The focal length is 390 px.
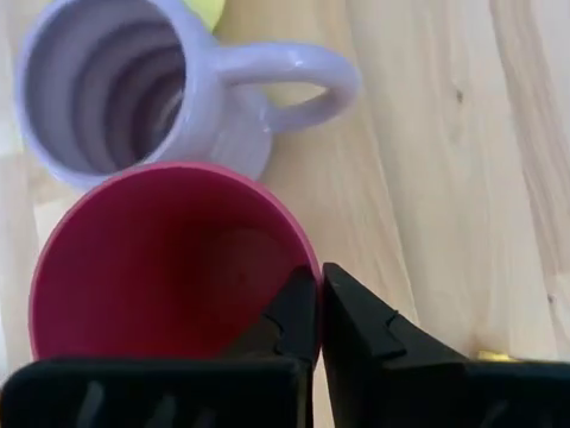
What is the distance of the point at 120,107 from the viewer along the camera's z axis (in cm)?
19.8

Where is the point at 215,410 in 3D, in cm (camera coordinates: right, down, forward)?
(-0.6, 1.8, 3.5)

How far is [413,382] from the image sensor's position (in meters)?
0.04

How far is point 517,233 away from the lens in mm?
254

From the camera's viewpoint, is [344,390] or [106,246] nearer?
[344,390]

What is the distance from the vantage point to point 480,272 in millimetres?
258

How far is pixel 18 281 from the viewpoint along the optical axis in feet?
1.07

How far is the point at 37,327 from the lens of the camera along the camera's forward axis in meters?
0.10

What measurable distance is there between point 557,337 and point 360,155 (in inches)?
6.90

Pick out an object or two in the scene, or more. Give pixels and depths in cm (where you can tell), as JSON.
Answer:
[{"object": "lilac mug", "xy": [124, 88]}, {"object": "small dark red cup", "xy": [164, 268], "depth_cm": 14.9}]

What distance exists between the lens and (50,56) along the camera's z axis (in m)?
0.16

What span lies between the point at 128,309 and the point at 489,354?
232 mm

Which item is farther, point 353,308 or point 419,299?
point 419,299

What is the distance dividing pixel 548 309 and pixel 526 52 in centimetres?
17.0

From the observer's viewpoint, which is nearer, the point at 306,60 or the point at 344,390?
the point at 344,390

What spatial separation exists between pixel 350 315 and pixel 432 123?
0.23 metres

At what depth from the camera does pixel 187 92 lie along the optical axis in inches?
5.61

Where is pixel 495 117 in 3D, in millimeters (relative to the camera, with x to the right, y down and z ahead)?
(141, -65, 258)
